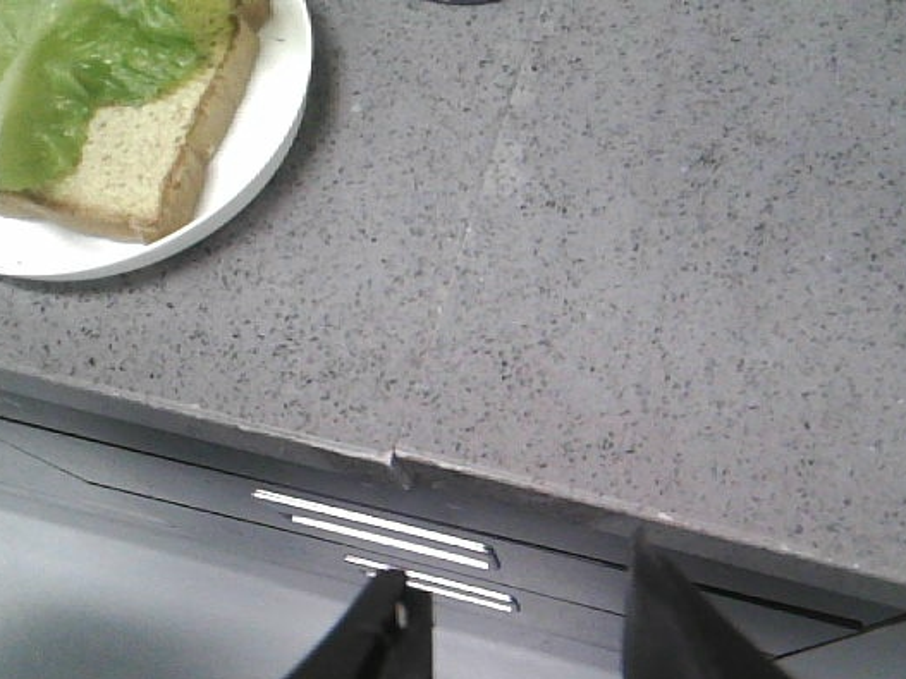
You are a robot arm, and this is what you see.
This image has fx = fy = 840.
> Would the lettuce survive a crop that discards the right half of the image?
yes
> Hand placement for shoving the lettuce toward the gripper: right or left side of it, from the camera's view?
left
